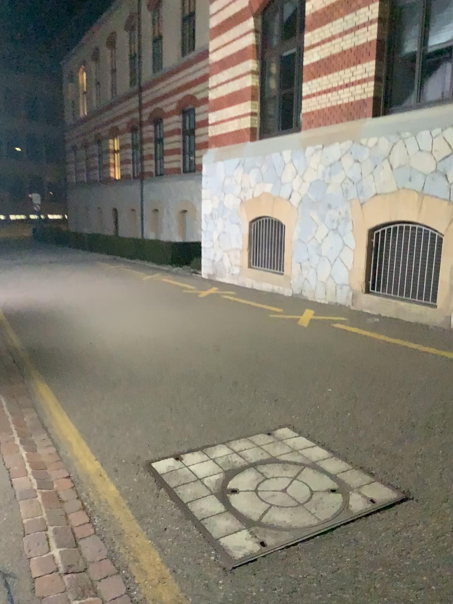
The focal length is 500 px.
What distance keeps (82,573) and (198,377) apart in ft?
8.60

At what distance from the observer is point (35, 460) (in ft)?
10.1

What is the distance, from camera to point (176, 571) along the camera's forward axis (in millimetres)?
2146

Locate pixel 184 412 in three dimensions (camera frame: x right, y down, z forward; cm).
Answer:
(-32, 91, 387)

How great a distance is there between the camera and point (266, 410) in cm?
389

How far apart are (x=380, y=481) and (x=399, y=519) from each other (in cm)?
34

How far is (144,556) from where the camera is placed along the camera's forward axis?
2.23 m

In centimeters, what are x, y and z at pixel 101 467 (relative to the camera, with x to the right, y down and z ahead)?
(-75, 104, 304)

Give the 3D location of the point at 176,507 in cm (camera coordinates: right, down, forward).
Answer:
(-25, 110, 259)

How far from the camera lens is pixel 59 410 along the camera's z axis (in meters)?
3.94

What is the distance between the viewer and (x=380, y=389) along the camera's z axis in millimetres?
4277

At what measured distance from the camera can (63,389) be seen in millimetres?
4398

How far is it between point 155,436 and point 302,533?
139 cm

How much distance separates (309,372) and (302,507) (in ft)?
7.41

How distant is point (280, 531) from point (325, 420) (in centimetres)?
140

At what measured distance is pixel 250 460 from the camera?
3.06 m

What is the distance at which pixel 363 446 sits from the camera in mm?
3256
